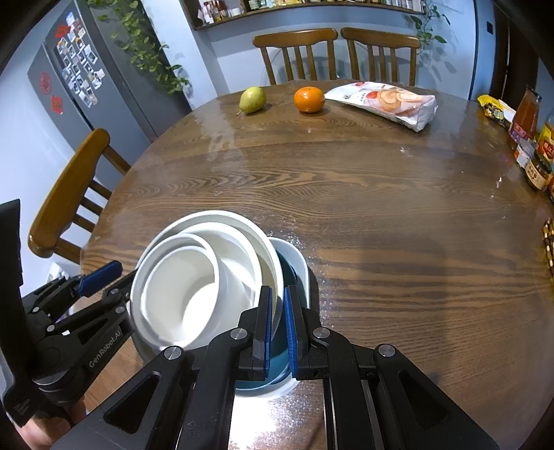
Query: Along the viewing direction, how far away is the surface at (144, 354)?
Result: 12.0 centimetres
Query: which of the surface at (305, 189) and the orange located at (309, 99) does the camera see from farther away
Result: The orange located at (309, 99)
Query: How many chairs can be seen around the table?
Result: Three chairs can be seen around the table.
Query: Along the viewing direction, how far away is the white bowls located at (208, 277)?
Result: 17.2 centimetres
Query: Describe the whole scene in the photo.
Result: A black gripper is over a brown dining table, close to a stack of white and blue dishes. Some fruit and a printed bag lie toward the far edge, with bottles and jars on the right. Green trailing plants hang by a pale blue wall in the background.
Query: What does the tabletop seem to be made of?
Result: The tabletop seems to be made of wood.
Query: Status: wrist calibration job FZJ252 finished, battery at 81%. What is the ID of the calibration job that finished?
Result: The calibration job's ID is FZJ252.
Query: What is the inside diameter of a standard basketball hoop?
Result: A standard basketball hoop is 18 inches (about 46 cm) across on the inside.
